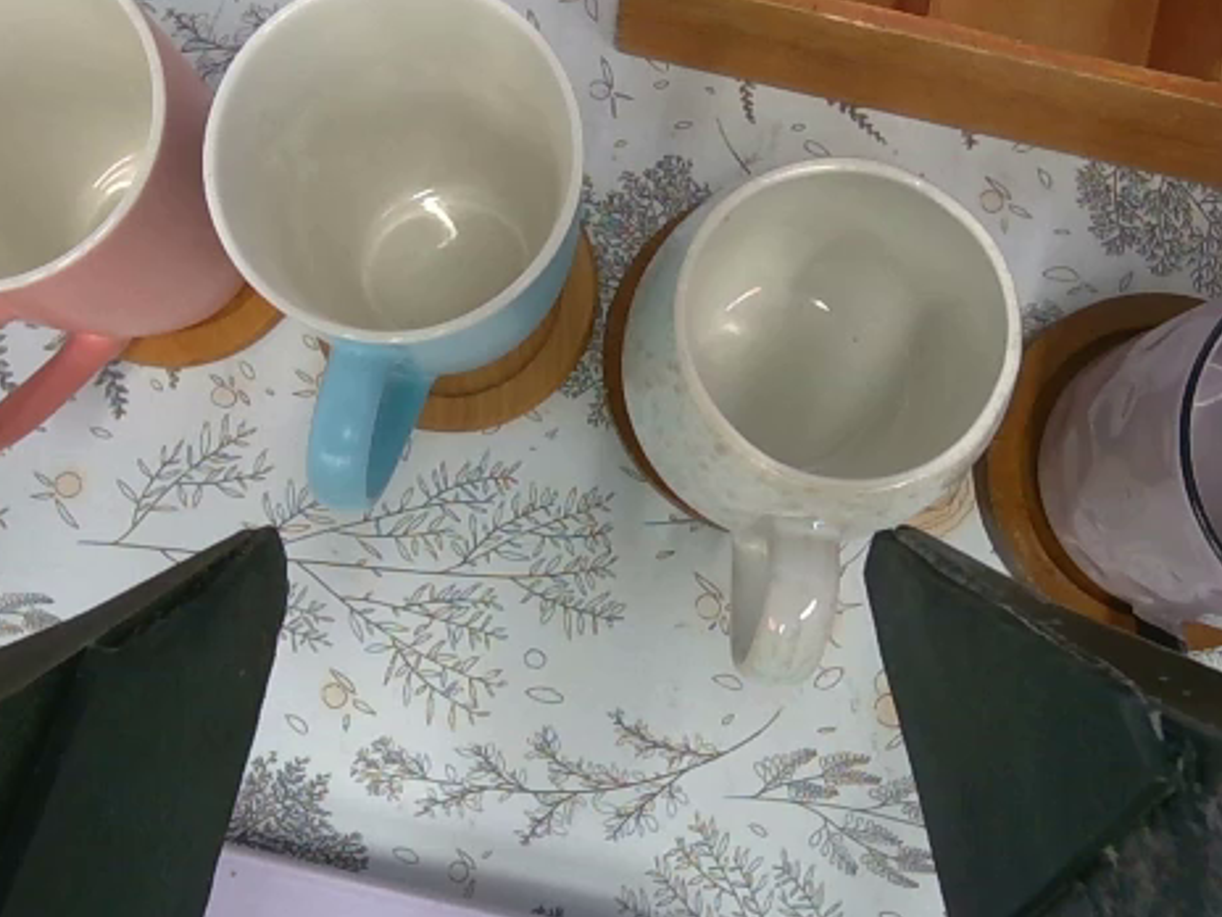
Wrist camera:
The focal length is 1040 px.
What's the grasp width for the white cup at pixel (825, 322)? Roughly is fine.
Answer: 9 cm
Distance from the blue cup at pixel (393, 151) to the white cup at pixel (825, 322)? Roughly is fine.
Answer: 14 cm
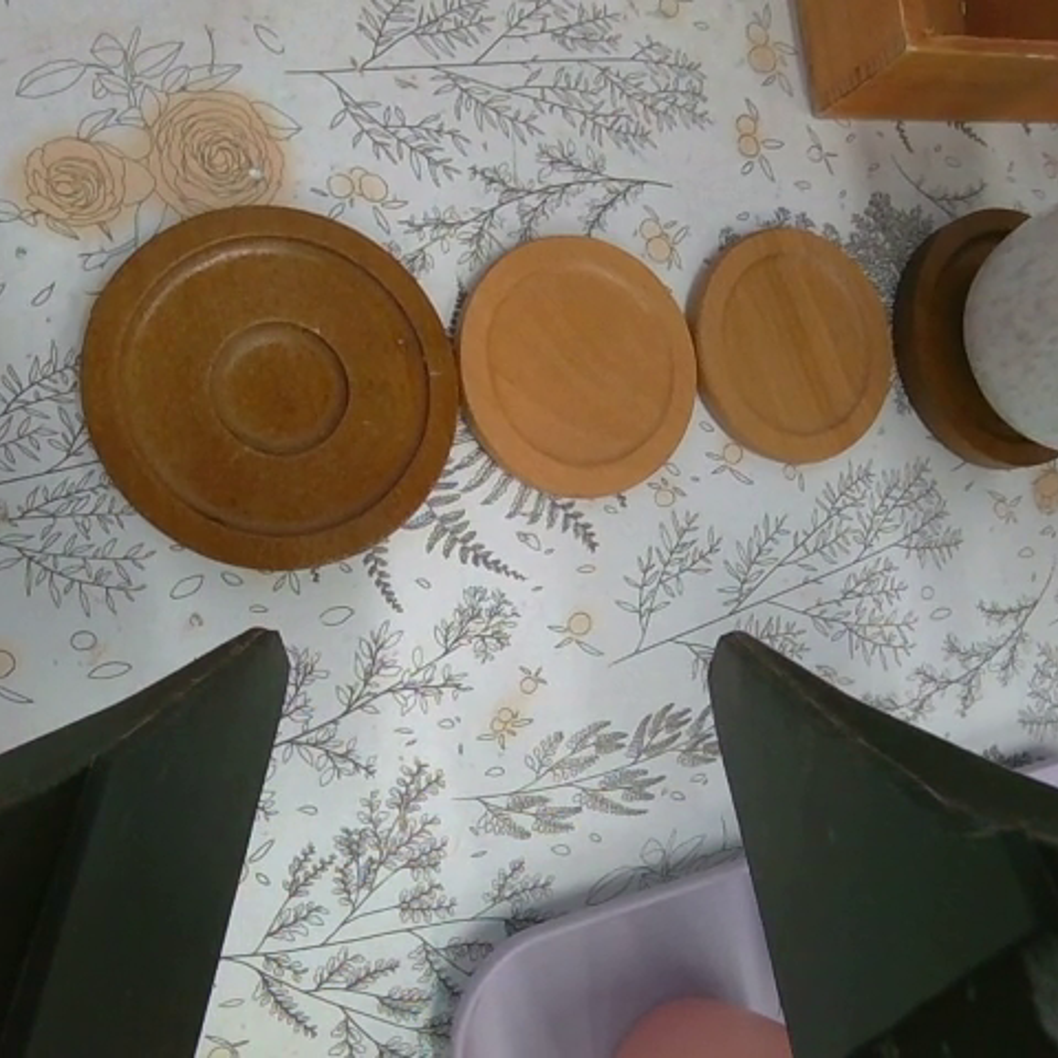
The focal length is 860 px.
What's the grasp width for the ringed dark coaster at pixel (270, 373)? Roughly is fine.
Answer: 11 cm
